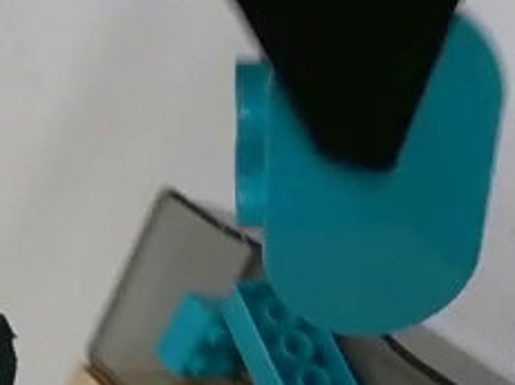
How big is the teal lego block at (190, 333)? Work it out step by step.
Real size ≈ 3.2 cm
Edges: (181, 304), (205, 376)
Size in the image = sqrt((205 - 181)^2 + (376 - 304)^2) = 76 px
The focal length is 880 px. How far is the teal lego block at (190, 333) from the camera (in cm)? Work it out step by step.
Distance from the camera = focal length * real size / size in the image = 880 * 3.2 / 76 = 37.1 cm
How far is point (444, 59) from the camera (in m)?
0.138
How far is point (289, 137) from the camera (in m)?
0.141
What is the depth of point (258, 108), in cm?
14.7
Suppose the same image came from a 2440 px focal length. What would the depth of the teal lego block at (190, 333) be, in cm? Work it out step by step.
Distance from the camera = focal length * real size / size in the image = 2440 * 3.2 / 76 = 102.7 cm
